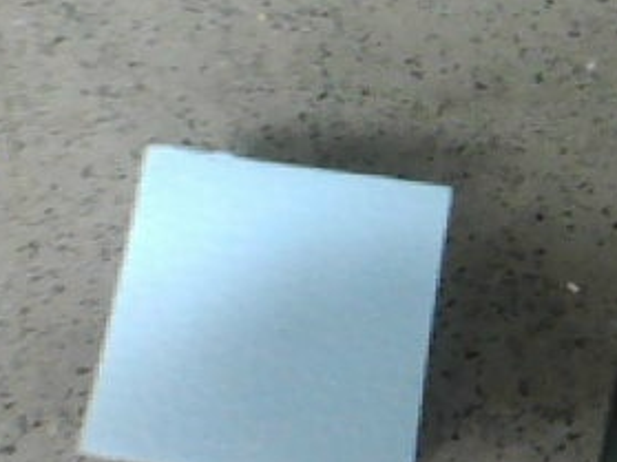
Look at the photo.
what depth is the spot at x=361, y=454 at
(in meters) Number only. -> 0.197
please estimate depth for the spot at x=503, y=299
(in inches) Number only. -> 10.3
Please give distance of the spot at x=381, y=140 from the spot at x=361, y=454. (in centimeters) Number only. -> 9.8
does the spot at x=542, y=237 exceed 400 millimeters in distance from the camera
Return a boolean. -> false
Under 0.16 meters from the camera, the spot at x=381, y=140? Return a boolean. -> false
